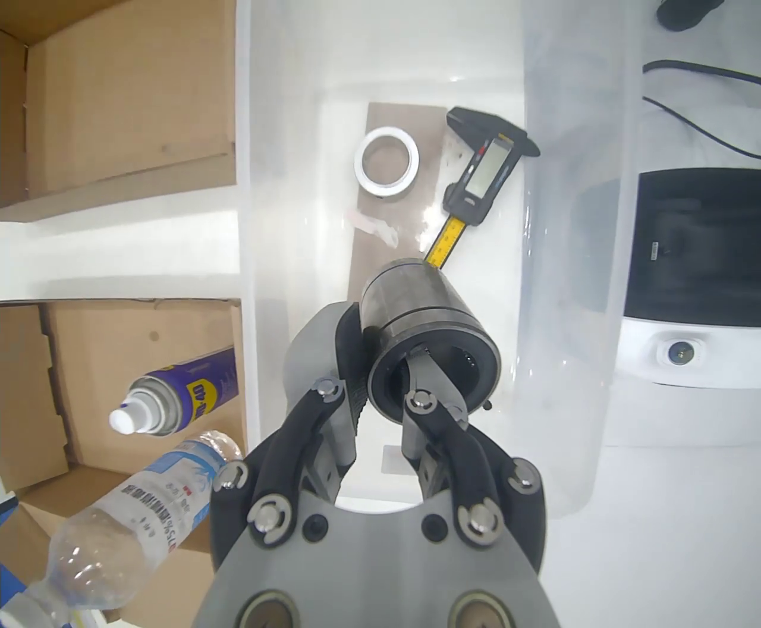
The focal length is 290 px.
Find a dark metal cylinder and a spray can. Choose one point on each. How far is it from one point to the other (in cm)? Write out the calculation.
Dark metal cylinder: pixel (428, 309), depth ≈ 11.5 cm
Spray can: pixel (179, 392), depth ≈ 18.3 cm
Gap in the image plane ≈ 15.9 cm
Depth gap = 18.3 - 11.5 = 6.8 cm
Total distance = √(gap in the image plane² + depth gap²) = √(15.9² + 6.8²) = 17.3 cm
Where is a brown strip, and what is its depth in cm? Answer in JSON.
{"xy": [371, 260], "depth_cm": 23.9}
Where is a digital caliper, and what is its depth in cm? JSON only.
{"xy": [484, 172], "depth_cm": 20.3}
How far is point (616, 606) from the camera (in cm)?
86.2
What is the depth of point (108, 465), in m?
0.317
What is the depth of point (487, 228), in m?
0.223
